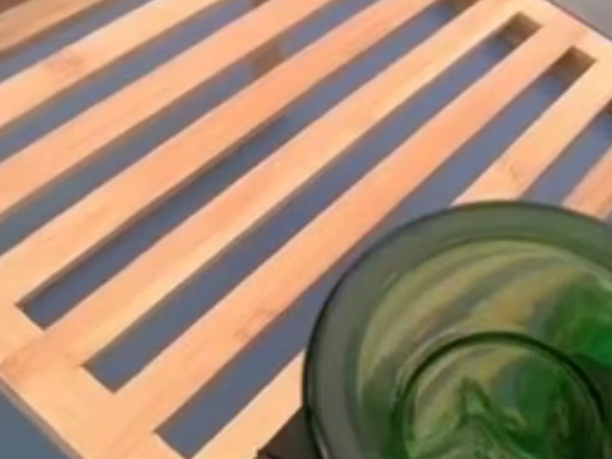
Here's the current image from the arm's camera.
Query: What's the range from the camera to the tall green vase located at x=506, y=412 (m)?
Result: It's roughly 0.082 m from the lens.
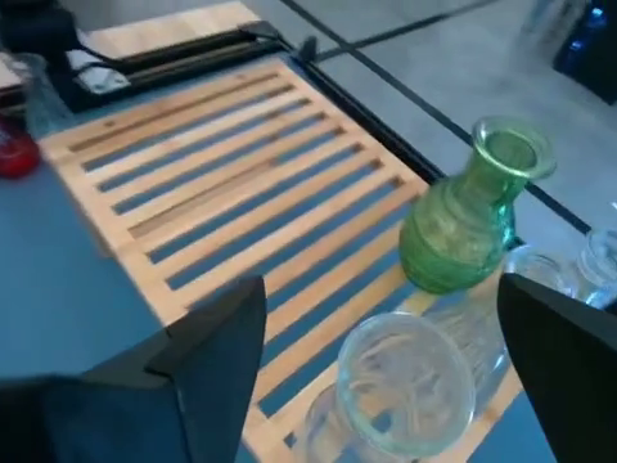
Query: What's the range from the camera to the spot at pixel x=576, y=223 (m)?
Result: It's roughly 1.721 m from the lens.
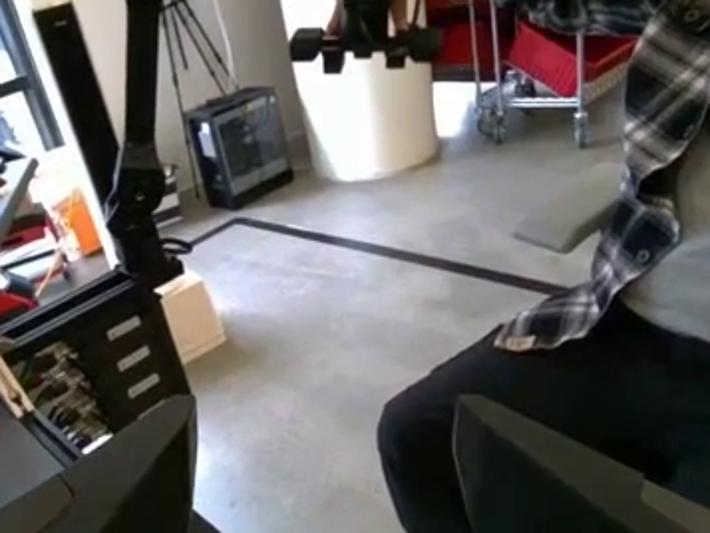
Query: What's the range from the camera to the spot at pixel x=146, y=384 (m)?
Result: It's roughly 0.802 m from the lens.
